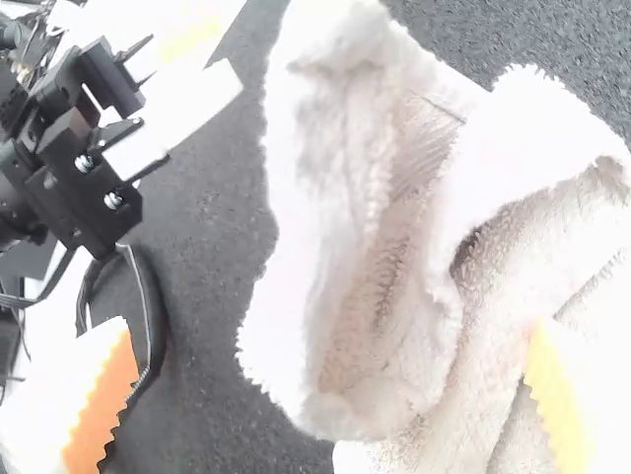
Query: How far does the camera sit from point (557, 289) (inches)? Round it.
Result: 5 in.
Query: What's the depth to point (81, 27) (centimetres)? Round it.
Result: 127 cm.
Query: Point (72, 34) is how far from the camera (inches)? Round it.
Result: 54 in.
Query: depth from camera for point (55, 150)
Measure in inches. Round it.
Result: 7 in.
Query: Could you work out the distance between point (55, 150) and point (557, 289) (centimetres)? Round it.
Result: 18 cm.
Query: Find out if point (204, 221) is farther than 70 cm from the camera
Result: No.
